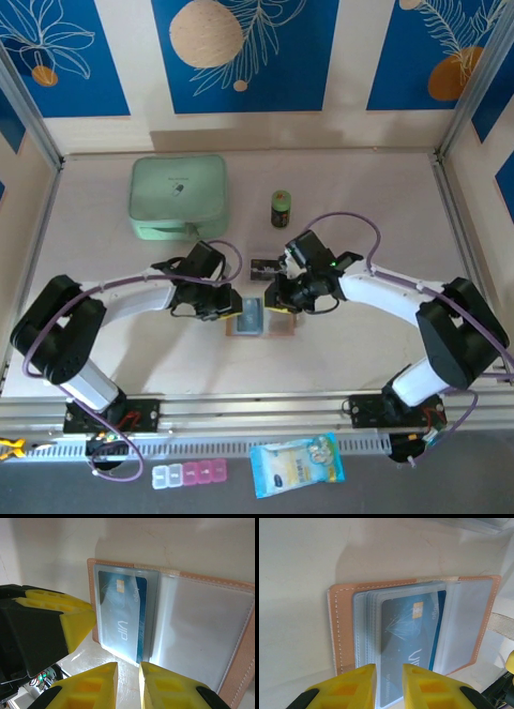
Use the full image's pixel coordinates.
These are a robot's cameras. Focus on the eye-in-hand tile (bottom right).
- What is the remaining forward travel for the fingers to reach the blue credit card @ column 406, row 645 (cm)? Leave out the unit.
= 1.9
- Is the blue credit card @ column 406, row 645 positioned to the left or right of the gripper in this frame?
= right
